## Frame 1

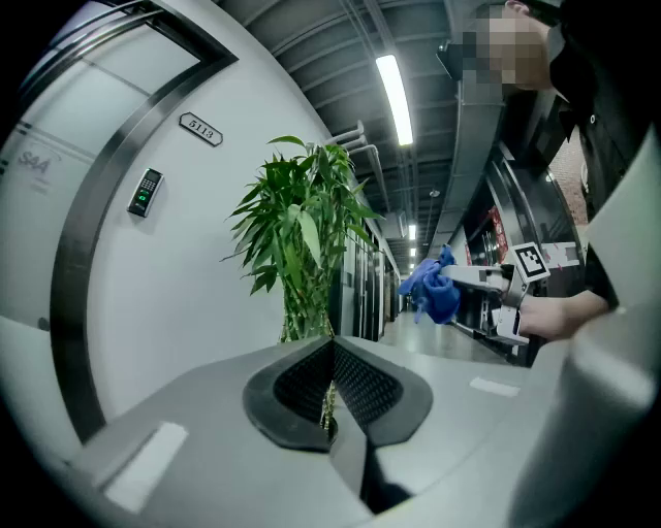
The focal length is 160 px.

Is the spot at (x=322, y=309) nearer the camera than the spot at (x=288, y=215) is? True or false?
False
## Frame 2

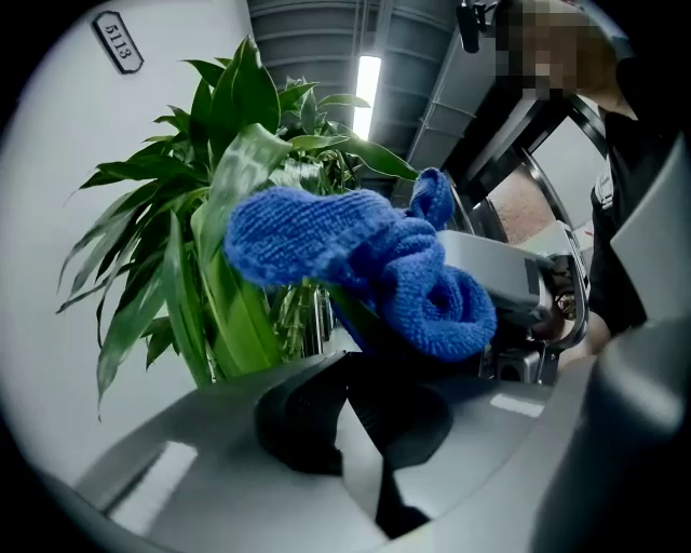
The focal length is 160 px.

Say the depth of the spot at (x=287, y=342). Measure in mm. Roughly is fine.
293
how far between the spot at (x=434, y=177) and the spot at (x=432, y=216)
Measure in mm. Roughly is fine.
23
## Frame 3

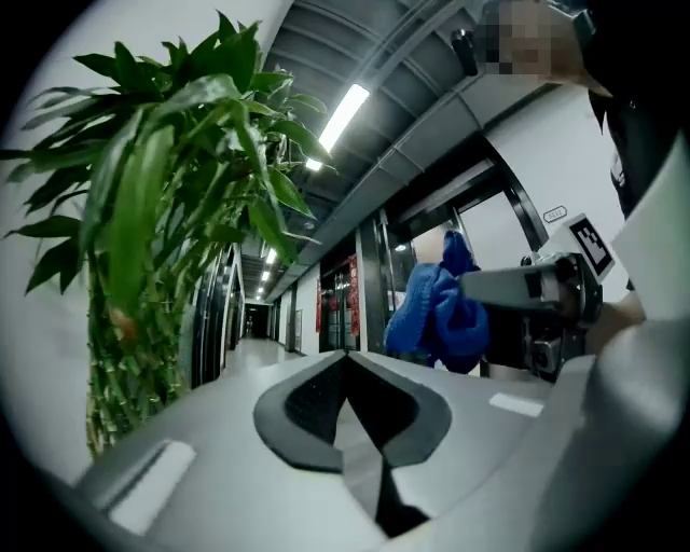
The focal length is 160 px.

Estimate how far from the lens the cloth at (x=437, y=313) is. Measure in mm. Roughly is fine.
100
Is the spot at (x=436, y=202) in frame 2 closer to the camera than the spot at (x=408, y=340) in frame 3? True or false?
True
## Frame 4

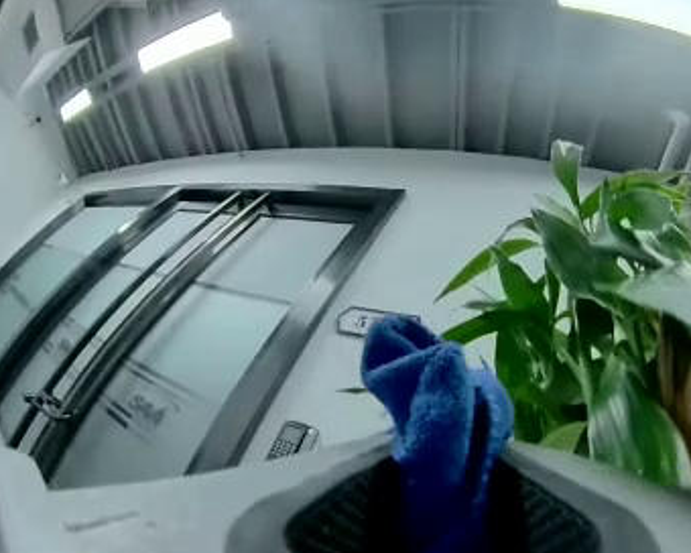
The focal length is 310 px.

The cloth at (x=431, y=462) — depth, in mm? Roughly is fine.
78
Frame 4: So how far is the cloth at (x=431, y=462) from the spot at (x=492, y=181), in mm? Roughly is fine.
1699
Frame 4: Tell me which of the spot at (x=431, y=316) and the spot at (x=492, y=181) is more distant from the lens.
spot at (x=492, y=181)
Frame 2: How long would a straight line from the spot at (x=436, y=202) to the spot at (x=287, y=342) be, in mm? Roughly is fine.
321
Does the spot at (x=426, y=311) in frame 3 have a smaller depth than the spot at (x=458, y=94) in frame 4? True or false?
True
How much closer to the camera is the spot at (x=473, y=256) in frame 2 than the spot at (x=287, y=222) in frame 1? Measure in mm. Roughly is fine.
332
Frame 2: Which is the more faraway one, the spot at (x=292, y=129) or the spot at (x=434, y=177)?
spot at (x=292, y=129)
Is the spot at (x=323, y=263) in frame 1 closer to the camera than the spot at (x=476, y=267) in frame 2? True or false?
False
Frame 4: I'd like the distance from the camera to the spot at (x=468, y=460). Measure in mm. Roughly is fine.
78
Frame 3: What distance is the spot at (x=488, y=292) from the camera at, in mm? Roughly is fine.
97
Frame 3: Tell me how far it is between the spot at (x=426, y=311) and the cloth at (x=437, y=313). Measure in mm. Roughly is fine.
8
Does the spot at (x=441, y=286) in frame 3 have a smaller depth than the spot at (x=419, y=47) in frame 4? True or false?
True
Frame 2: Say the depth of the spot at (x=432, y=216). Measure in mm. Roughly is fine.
76
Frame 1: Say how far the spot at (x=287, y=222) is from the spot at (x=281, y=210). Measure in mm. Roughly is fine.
223
